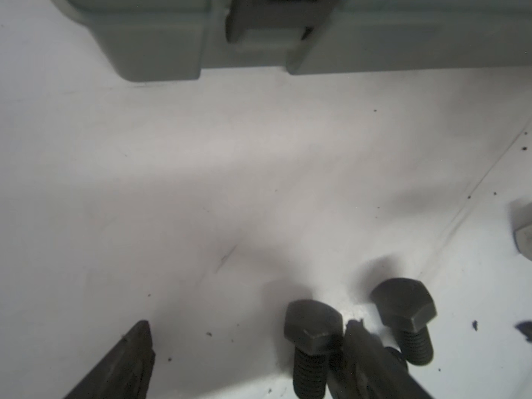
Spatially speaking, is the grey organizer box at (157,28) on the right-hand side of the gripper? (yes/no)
No.

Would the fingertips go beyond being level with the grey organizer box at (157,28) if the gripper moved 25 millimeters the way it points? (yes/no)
Yes.

